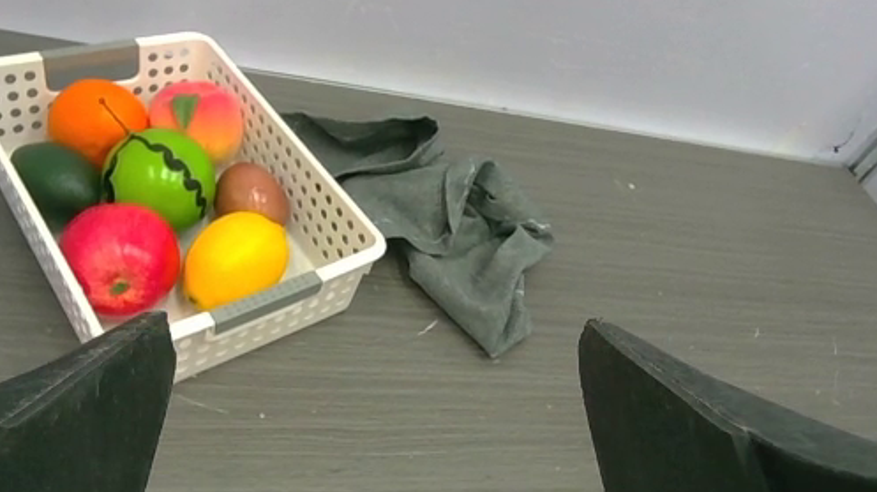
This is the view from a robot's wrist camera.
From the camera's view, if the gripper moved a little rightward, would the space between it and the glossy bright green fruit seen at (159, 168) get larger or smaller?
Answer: larger
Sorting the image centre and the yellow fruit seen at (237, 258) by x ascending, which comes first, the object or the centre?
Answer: the object
